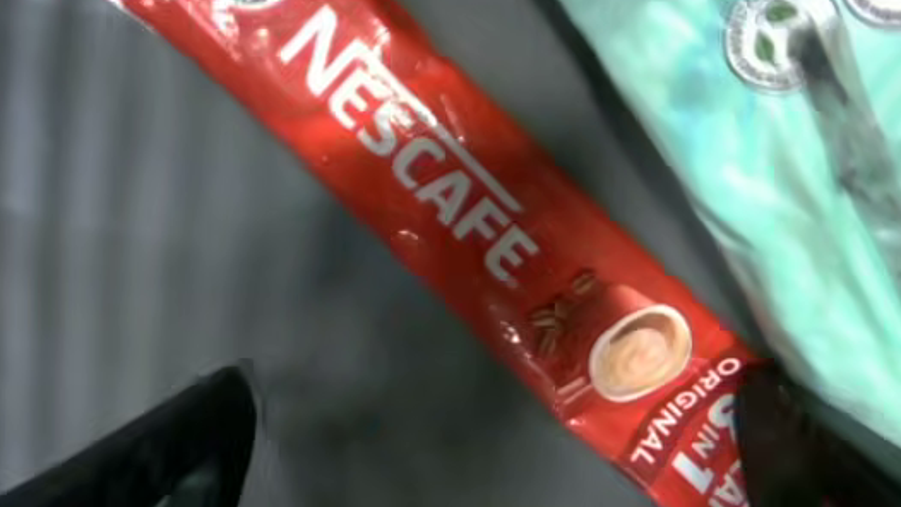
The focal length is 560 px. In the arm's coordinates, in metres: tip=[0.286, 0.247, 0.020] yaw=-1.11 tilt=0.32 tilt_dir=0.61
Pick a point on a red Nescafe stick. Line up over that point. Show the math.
Red Nescafe stick: pixel (449, 218)
Spot straight below the gripper: (498, 383)
Error right in the image ~ -0.008 m
Error up in the image ~ 0.031 m
Image right, in the arm's axes = (cos(yaw), sin(yaw)) = (cos(-1.11), sin(-1.11)) = (0.445, -0.896)
Image up, in the arm's axes = (-sin(yaw), cos(yaw)) = (0.896, 0.445)
Move = error right * image right + error up * image up = -0.008 * (0.445, -0.896) + 0.031 * (0.896, 0.445) = (0.024, 0.021) m
Target = tip + move = (0.286, 0.247) + (0.024, 0.021) = (0.310, 0.268) m
Length of the move = sqrt(0.024**2 + 0.021**2) = 0.032 m
Lined up before the move (within 0.02 m)? 0.032 >= 0.02, so no
